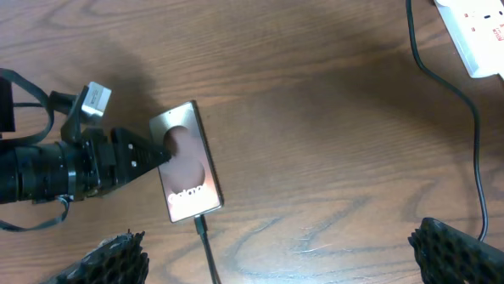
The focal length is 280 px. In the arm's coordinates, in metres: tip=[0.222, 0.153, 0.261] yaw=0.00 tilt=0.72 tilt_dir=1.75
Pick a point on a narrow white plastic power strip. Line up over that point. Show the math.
Narrow white plastic power strip: pixel (487, 39)
Where the gripper would land: (303, 236)
Error right in the picture ~ 0.242 m
Error up in the picture ~ 0.240 m
Picture right, in the arm's axes = (cos(yaw), sin(yaw)) = (cos(0.00), sin(0.00)) = (1.000, 0.000)
Picture up, in the arm's axes = (-sin(yaw), cos(yaw)) = (0.000, 1.000)
Move = error right * picture right + error up * picture up = 0.242 * (1.000, 0.000) + 0.240 * (0.000, 1.000) = (0.242, 0.240) m
Goal = tip + move = (0.222, 0.153) + (0.242, 0.240) = (0.464, 0.393) m
Length of the move = sqrt(0.242**2 + 0.240**2) = 0.341 m
Lined up before moving (within 0.02 m)? 0.341 >= 0.02, so no
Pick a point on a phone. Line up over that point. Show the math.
Phone: pixel (189, 181)
Where the gripper would land: (303, 236)
Error right in the picture ~ -0.157 m
Error up in the picture ~ 0.072 m
Picture right, in the arm's axes = (cos(yaw), sin(yaw)) = (cos(0.00), sin(0.00)) = (1.000, 0.000)
Picture up, in the arm's axes = (-sin(yaw), cos(yaw)) = (0.000, 1.000)
Move = error right * picture right + error up * picture up = -0.157 * (1.000, 0.000) + 0.072 * (0.000, 1.000) = (-0.157, 0.072) m
Goal = tip + move = (0.222, 0.153) + (-0.157, 0.072) = (0.065, 0.225) m
Length of the move = sqrt((-0.157)**2 + 0.072**2) = 0.173 m
Lined up before moving (within 0.02 m)? 0.173 >= 0.02, so no
